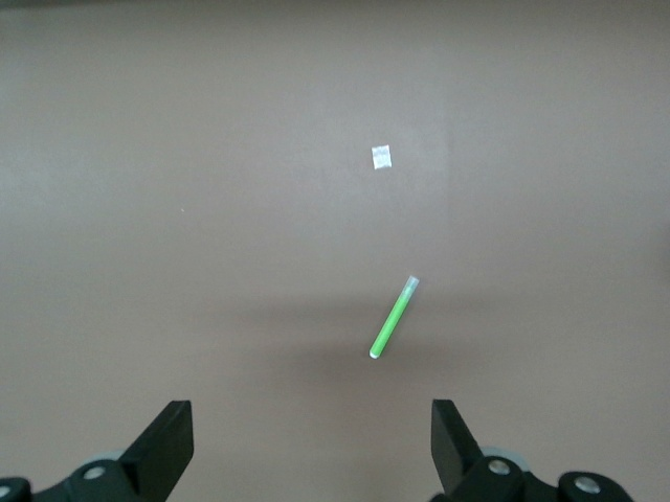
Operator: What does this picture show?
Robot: A bright green pen-like stick and a small white square piece lie on a plain greyish-beige surface, with two black gripper fingers at the bottom edge.
Operator: Please verify whether the lens is less than 30 cm from the point at (532, 428). Write 1 for yes and 0 for no.
Robot: 0
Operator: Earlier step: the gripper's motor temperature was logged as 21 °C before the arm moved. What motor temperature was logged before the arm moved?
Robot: 21 °C
Operator: Can you tell how far the light green pen at (392, 318) is from the camera in cm? Digits only.
Robot: 57.8
